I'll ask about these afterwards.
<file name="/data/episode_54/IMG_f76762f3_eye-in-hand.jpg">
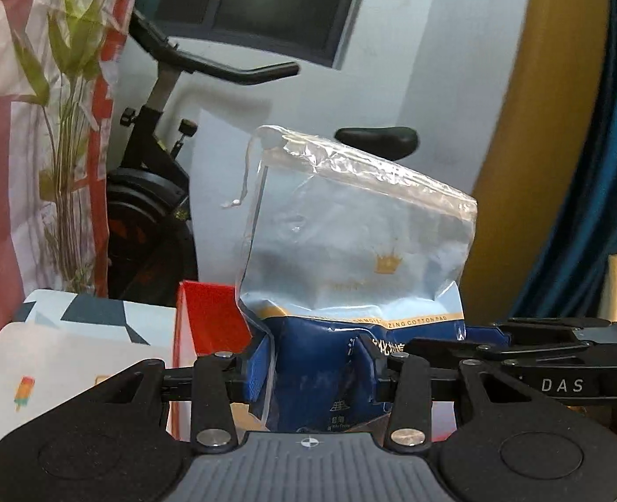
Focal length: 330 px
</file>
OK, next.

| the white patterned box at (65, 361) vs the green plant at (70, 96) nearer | the white patterned box |
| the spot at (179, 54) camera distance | 543 millimeters |
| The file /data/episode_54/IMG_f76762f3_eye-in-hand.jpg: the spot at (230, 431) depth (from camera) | 61 millimeters |
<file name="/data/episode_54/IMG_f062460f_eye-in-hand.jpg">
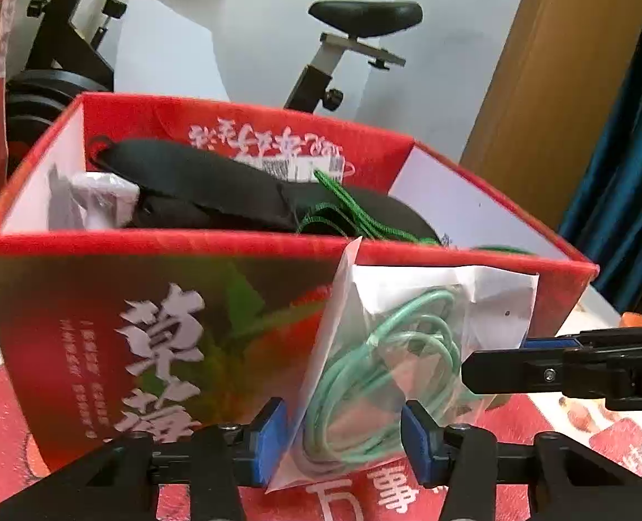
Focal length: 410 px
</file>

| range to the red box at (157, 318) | 123 millimeters |
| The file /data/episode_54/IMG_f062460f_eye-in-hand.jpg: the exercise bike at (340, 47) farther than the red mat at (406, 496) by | 638 millimeters |
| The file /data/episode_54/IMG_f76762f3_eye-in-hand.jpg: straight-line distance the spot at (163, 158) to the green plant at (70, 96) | 394 millimeters |
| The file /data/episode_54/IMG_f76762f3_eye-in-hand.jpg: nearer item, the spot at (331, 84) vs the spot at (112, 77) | the spot at (112, 77) |
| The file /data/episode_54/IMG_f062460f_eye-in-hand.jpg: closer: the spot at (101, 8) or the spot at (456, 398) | the spot at (456, 398) |
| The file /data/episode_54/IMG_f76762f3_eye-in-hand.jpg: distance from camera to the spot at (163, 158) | 817 millimeters |
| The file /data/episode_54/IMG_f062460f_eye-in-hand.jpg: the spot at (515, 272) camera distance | 181 millimeters |
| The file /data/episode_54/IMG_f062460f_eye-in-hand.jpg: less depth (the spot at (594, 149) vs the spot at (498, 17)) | the spot at (498, 17) |
